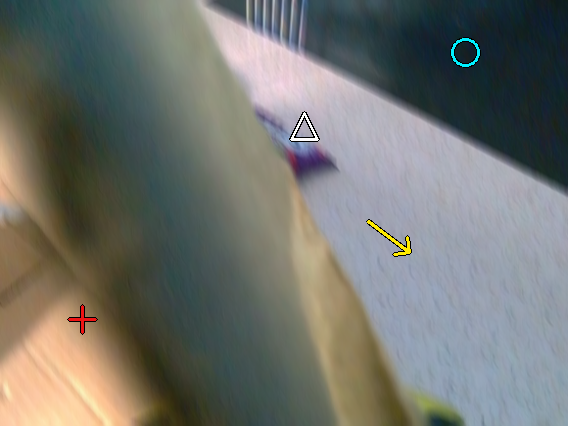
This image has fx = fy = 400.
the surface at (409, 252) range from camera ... 366mm.
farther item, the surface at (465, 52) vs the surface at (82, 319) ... The surface at (465, 52).
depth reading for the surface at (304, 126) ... 479mm.
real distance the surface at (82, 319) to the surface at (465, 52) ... 438mm.
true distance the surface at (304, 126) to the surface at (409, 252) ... 201mm.
